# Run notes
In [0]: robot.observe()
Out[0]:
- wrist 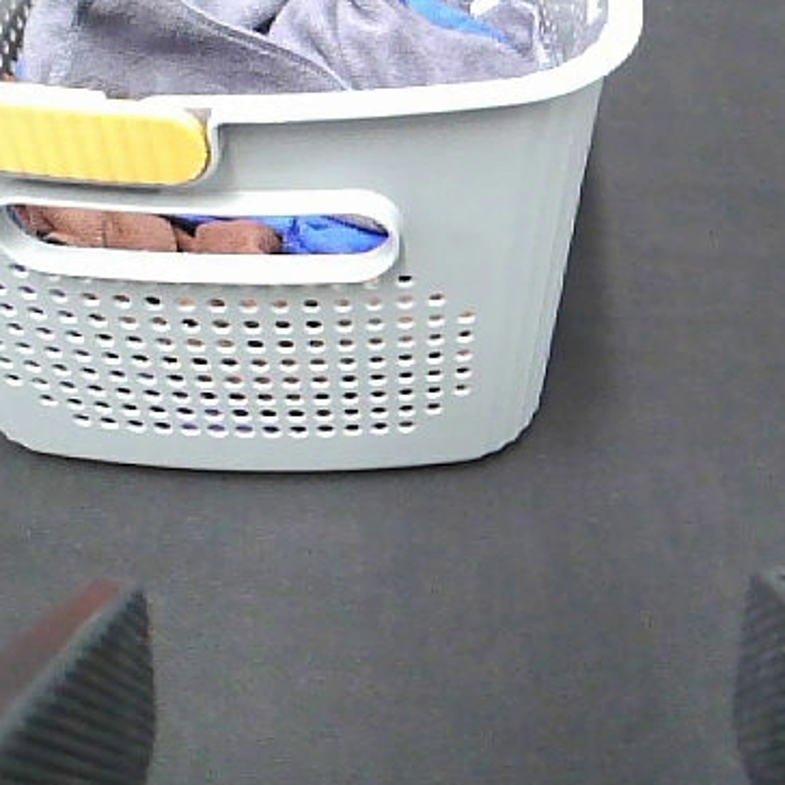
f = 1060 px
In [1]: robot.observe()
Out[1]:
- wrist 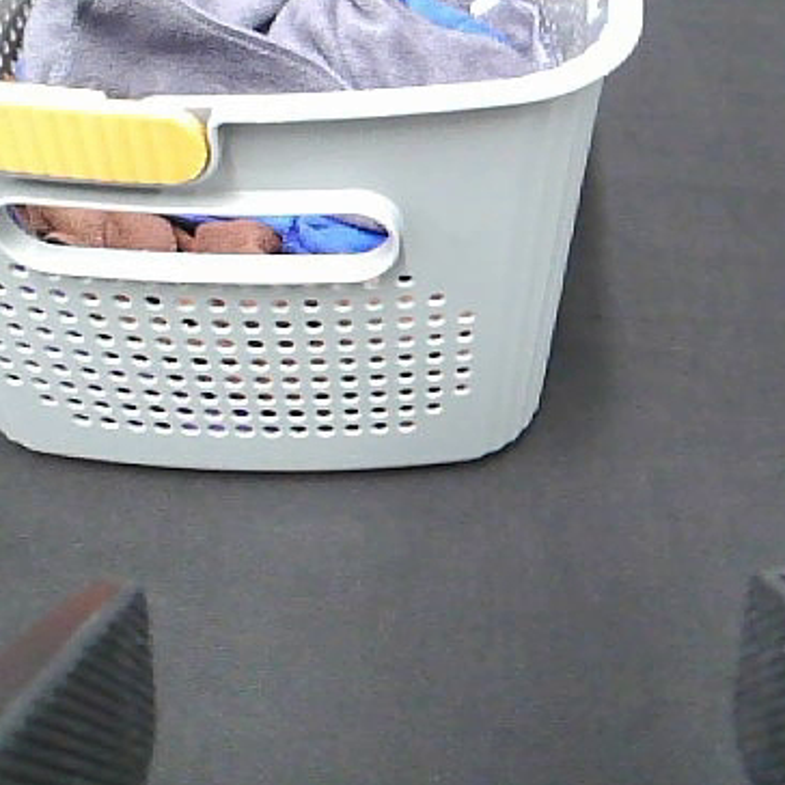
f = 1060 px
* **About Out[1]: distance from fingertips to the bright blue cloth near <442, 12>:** 44.0 centimetres
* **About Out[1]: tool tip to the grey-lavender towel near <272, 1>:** 43.5 centimetres
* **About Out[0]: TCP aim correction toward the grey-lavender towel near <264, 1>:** left by 7.6 centimetres / up by 5.8 centimetres
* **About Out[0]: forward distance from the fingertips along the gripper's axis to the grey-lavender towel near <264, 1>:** 42.3 centimetres
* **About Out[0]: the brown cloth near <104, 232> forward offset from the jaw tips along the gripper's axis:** 32.8 centimetres
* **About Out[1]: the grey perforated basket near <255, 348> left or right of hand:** left
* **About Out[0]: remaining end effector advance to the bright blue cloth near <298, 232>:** 32.3 centimetres
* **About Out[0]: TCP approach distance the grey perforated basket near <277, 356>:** 23.9 centimetres
